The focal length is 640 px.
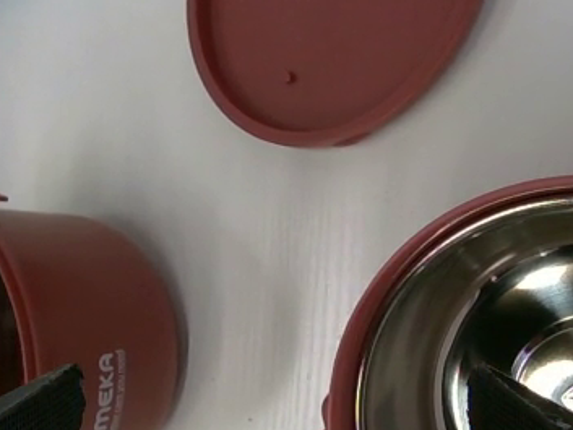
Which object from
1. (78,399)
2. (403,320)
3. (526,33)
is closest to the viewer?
(78,399)

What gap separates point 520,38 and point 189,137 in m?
0.162

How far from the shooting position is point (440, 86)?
0.255m

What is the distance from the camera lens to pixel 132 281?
0.297m

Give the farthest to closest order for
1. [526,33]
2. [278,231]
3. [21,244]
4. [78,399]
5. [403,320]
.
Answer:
[278,231] > [21,244] > [526,33] > [403,320] > [78,399]

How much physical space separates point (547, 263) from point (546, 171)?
37mm

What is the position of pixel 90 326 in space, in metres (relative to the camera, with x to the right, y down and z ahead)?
(-0.082, 0.047, 0.262)

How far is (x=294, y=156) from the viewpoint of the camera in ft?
0.955

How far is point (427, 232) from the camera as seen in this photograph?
7.47 inches

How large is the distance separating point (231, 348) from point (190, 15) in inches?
6.33

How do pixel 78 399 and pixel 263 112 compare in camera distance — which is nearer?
pixel 78 399

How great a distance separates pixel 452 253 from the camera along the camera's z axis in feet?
0.640

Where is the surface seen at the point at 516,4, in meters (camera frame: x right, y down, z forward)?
(0.085, -0.077, 0.242)

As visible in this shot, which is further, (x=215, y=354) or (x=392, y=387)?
(x=215, y=354)

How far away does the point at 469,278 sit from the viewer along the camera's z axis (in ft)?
0.712

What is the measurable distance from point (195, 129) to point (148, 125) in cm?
3.4

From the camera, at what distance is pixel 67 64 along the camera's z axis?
1.249 ft

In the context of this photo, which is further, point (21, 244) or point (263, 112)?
point (263, 112)

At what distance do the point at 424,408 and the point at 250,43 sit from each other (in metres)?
0.182

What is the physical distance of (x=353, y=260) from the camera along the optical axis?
271 millimetres

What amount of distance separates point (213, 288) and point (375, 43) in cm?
13.6

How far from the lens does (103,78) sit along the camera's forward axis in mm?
363

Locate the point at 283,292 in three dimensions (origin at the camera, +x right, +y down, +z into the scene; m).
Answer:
(-0.001, 0.036, 0.290)
